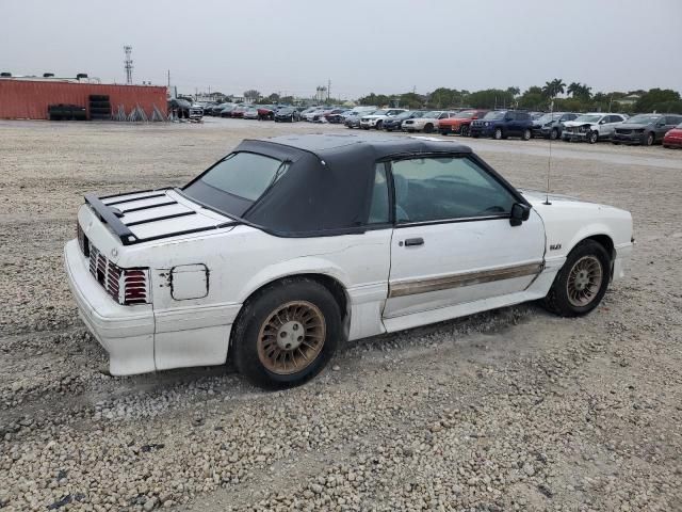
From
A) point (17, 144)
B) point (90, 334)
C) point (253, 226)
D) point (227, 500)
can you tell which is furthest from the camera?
point (17, 144)

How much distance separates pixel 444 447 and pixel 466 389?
66 cm

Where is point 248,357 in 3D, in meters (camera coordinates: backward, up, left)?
(-3.27, -0.58, 0.53)

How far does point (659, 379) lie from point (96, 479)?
3458 mm

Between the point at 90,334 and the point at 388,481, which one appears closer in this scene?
the point at 388,481

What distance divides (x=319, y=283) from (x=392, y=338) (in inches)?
41.2

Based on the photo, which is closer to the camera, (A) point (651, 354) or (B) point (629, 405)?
(B) point (629, 405)

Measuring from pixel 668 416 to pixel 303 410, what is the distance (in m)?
2.15

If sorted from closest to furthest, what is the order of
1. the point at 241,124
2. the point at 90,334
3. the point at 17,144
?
the point at 90,334
the point at 17,144
the point at 241,124

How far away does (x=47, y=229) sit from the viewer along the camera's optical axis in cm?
697

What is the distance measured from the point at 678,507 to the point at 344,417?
1663 mm

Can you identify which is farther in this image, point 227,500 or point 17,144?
point 17,144

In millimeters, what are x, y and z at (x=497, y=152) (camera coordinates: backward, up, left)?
(-21016, 3817, -5736)

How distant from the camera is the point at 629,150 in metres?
24.2

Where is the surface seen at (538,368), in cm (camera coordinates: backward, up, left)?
(-390, -77, -135)

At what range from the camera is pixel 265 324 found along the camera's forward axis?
129 inches

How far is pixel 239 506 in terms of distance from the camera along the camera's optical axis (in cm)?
253

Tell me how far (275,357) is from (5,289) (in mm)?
2876

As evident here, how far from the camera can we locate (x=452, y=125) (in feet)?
101

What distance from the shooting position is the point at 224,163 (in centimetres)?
430

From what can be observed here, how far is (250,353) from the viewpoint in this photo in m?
3.26

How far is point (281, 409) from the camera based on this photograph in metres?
3.28

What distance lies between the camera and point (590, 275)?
15.9 ft
